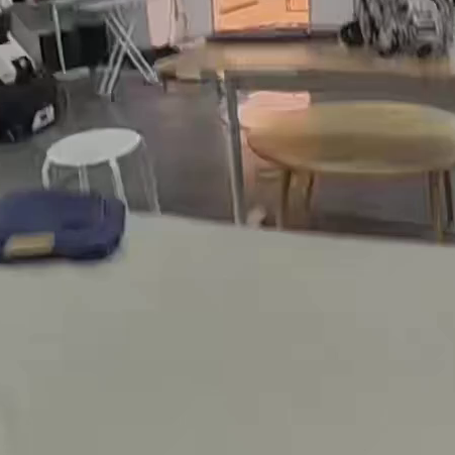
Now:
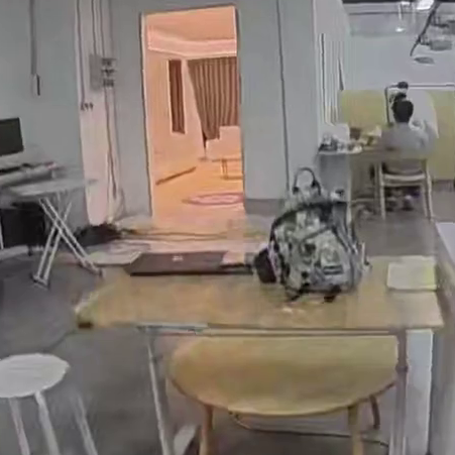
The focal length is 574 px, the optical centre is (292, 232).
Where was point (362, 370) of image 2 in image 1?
[446, 143]
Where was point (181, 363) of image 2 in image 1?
[260, 133]
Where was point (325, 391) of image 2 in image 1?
[408, 160]
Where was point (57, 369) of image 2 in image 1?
[130, 140]
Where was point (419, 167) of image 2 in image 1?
out of view
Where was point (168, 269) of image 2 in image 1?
[250, 38]
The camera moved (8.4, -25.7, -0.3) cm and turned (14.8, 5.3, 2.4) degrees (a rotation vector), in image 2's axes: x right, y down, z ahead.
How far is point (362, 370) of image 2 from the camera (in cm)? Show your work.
In image 1: (446, 143)
Lens distortion: too large to triangulate
Estimated depth ≈ 173.7 cm
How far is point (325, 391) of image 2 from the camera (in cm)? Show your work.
In image 1: (408, 160)
Lens distortion: too large to triangulate
Estimated depth ≈ 162.7 cm
